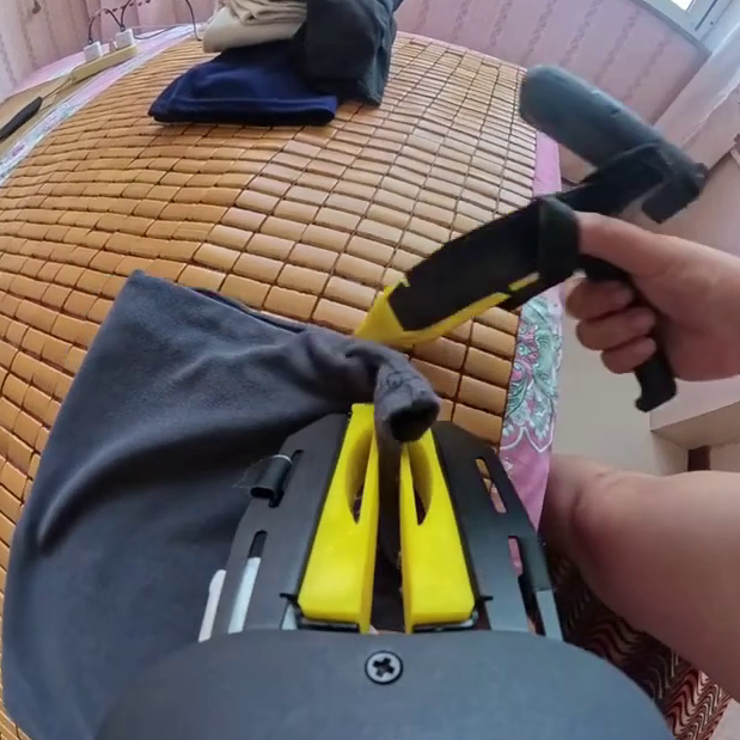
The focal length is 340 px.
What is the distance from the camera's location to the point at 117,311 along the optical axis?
0.239 meters

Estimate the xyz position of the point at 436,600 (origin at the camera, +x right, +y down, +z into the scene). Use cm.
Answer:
(1.3, 4.6, 5.7)

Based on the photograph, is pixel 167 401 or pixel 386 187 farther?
pixel 386 187

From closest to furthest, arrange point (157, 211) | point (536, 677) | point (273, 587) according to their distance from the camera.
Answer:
1. point (536, 677)
2. point (273, 587)
3. point (157, 211)

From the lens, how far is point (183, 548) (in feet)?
0.638

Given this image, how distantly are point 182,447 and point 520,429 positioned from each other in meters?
0.264

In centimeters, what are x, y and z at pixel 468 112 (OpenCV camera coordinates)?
(14.5, -41.6, 44.0)

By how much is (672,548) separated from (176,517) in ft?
1.322

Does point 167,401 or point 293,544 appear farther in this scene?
point 167,401

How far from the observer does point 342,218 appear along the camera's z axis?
32.1 centimetres

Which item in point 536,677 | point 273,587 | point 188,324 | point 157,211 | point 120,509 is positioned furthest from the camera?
point 157,211

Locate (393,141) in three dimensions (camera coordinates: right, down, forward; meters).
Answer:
(0.025, -0.296, 0.383)

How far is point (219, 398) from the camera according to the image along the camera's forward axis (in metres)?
0.224

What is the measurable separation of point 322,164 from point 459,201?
0.162 metres

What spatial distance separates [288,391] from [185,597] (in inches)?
6.51

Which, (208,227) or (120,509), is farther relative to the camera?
(208,227)

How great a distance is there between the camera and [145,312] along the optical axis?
0.242m

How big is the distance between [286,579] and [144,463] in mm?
203

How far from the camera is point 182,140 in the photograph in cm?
36.5

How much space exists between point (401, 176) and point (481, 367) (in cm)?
24.3

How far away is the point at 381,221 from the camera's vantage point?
32.5 cm

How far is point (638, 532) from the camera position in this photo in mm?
225

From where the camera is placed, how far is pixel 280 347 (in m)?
0.233
